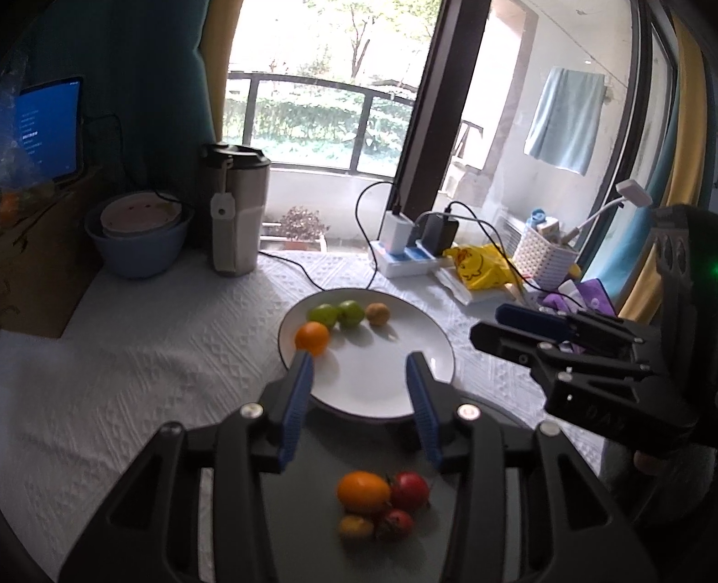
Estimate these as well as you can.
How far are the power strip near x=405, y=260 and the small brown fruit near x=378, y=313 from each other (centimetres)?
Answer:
14.5cm
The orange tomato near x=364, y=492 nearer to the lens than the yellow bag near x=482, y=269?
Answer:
Yes
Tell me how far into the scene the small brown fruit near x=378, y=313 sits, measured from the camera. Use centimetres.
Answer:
31.6cm
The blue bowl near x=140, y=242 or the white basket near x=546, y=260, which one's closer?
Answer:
The blue bowl
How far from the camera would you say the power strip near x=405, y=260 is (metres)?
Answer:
0.430m
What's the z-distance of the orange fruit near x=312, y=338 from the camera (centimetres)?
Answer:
25.7cm
